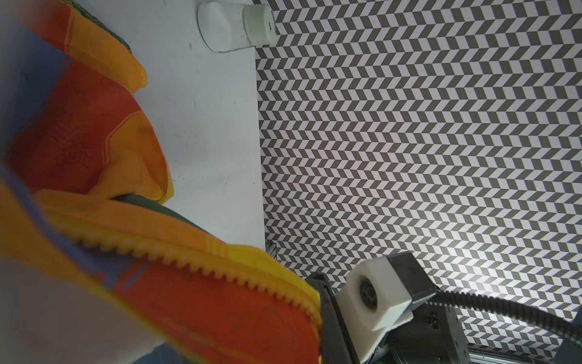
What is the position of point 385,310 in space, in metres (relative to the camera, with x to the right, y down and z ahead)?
(0.036, 0.051, 0.100)

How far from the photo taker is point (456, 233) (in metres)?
0.564

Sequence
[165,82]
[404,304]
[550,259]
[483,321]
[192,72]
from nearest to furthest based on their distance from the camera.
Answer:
[404,304]
[165,82]
[192,72]
[550,259]
[483,321]

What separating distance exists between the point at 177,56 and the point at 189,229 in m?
0.335

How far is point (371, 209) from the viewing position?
610 mm

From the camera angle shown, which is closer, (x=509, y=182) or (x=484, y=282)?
(x=509, y=182)

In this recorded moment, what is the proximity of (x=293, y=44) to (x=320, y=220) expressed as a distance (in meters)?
0.461

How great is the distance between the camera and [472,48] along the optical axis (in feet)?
1.466

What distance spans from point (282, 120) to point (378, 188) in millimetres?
325

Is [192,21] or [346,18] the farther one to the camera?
[346,18]

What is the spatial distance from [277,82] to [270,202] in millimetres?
337

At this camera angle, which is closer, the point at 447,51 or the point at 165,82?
the point at 165,82

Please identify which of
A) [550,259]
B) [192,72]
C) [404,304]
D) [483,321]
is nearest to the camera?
[404,304]

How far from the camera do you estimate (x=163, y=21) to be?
27.5 cm

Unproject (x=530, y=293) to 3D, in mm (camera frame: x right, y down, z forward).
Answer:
(608, 247, 566)

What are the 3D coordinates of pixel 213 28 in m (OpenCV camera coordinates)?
(-0.158, -0.255, 0.328)

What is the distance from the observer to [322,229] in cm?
67.0

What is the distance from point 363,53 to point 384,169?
272 millimetres

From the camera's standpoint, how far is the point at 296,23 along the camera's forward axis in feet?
1.619

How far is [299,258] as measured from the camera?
0.727 metres

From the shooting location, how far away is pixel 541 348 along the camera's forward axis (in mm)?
615

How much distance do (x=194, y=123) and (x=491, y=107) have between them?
62.4cm

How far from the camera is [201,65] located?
1.134ft
